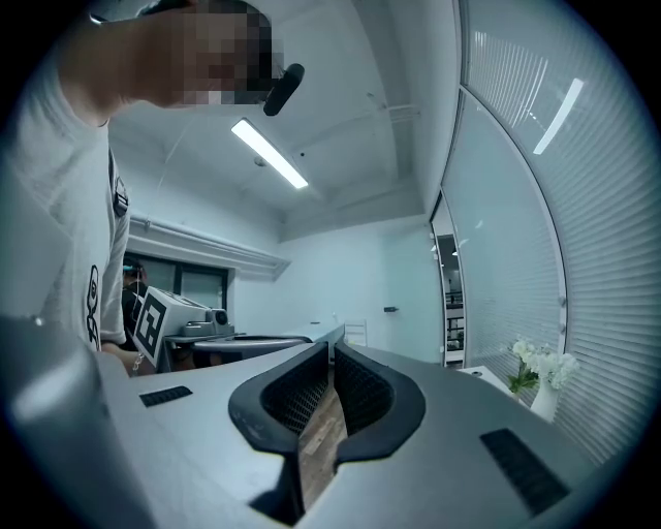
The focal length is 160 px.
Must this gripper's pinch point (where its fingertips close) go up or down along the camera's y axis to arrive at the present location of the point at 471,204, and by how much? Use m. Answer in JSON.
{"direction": "up", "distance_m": 0.500}

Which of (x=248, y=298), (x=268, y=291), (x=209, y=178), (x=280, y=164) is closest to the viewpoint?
(x=280, y=164)

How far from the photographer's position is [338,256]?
105.96 inches

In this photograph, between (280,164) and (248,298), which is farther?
(248,298)

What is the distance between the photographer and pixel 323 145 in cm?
191.9

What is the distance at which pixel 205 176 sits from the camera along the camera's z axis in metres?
1.80

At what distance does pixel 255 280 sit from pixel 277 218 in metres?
1.40

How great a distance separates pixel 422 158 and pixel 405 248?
130.7 cm

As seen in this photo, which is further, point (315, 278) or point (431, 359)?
point (315, 278)

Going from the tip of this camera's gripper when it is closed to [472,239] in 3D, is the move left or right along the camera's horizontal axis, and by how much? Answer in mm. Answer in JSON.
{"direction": "right", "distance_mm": 1082}

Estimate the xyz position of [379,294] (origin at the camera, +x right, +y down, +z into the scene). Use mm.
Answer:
(745, 446, 2318)

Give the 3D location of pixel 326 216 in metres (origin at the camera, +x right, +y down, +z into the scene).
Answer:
(-0.081, -0.955, 2.919)

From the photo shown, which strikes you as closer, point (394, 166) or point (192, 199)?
point (192, 199)

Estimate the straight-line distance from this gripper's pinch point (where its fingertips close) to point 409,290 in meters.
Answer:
2.37

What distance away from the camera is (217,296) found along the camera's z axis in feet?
7.45

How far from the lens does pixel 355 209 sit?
8.890 feet

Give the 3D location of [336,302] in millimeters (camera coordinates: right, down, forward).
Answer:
(85, 609, 2577)

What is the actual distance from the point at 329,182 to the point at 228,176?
1.77m

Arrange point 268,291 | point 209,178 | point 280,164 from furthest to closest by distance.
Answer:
point 268,291, point 209,178, point 280,164

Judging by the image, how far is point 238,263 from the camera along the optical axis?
8.097 ft

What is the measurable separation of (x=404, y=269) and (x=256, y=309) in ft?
8.67

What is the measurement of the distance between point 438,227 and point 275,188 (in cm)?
287.4

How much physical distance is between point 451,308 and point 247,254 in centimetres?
341.0

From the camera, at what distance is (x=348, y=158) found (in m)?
2.21

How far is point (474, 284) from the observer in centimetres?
96.4

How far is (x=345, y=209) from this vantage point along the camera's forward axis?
2789mm

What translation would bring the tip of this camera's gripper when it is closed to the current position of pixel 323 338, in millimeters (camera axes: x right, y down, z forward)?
(-81, 821, 1674)
